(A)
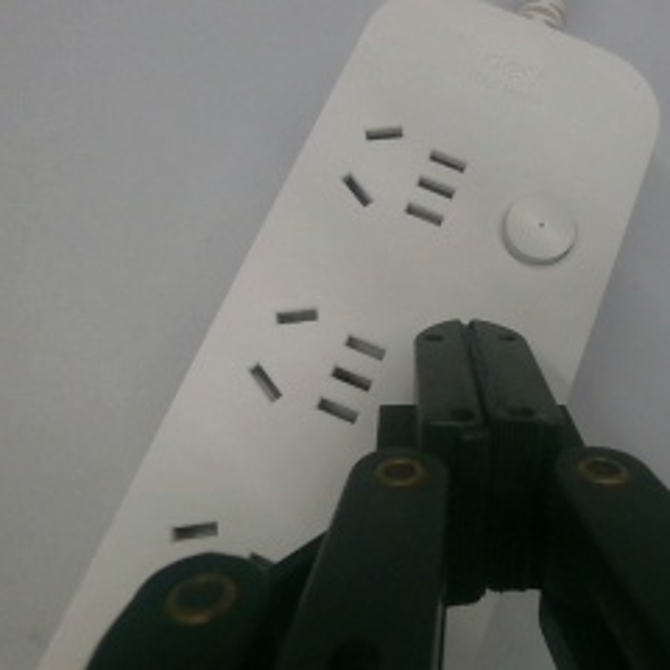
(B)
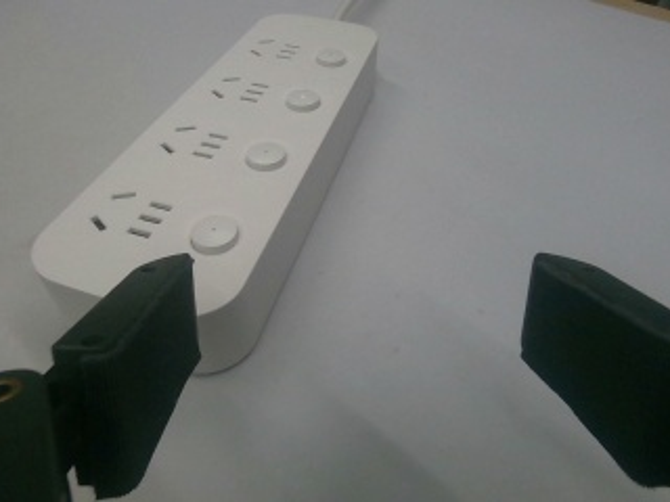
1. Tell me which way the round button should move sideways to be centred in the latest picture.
Right
